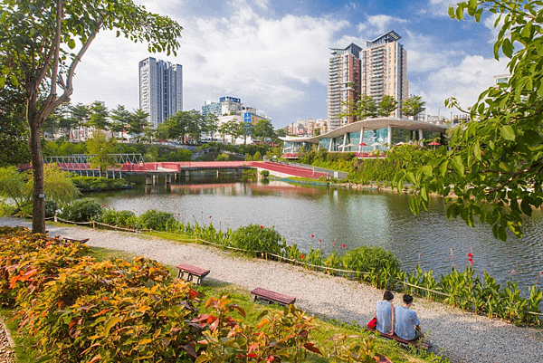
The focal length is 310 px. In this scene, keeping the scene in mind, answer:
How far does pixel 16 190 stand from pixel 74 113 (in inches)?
2253

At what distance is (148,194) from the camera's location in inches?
1133

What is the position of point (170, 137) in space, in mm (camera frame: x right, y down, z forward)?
(-22658, -9957, 69812)

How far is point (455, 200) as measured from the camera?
86.8 inches

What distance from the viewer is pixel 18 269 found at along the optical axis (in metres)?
3.57

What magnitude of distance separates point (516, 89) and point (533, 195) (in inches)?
35.5

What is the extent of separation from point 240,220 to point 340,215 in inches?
230

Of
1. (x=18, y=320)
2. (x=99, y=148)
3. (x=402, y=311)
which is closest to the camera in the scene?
(x=18, y=320)

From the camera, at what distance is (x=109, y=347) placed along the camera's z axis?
2.15 metres

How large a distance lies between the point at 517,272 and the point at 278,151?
5822 centimetres

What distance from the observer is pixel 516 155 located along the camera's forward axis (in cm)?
209

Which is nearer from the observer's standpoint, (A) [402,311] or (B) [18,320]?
(B) [18,320]

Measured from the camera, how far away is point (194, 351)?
2.10 metres

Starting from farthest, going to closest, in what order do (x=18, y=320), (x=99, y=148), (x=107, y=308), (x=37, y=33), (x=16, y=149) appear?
(x=99, y=148), (x=16, y=149), (x=37, y=33), (x=18, y=320), (x=107, y=308)

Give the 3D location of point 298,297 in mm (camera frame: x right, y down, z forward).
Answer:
(547, 2374, 6371)

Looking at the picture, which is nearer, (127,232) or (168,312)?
(168,312)

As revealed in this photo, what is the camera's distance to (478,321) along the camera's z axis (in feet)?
18.4

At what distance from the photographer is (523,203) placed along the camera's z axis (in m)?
2.03

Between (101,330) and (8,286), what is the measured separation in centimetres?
282

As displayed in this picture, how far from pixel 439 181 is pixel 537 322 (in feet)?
19.2

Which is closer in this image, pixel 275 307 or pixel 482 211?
pixel 482 211

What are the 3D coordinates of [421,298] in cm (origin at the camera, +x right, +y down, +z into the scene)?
(329, 256, 682)

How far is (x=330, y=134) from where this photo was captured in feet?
173
